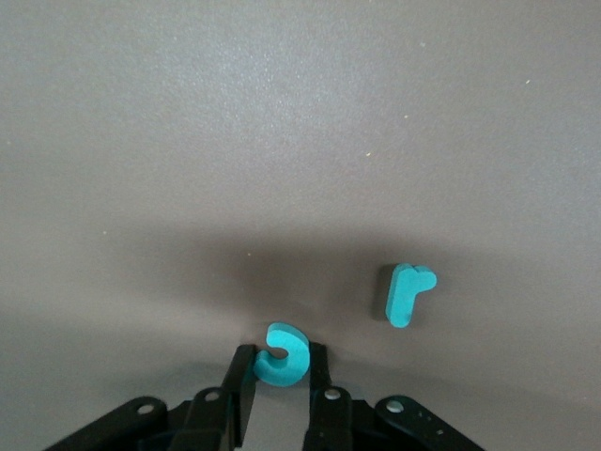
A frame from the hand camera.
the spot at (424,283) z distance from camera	5.7 in
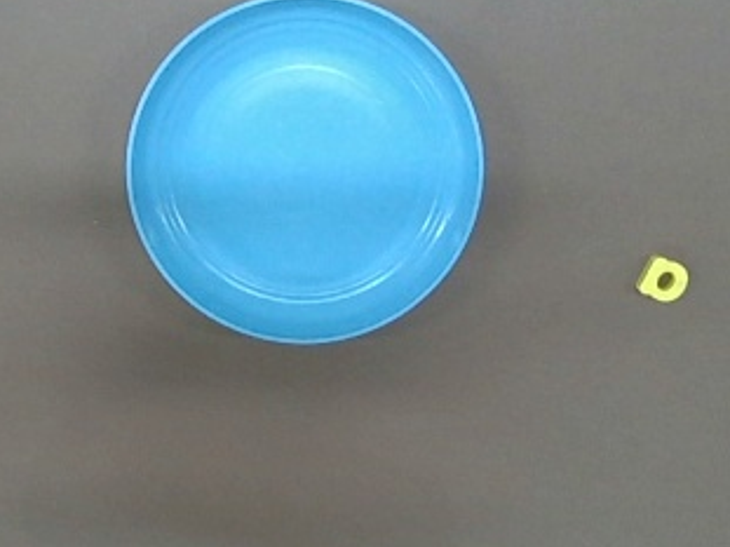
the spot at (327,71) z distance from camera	19.9 in
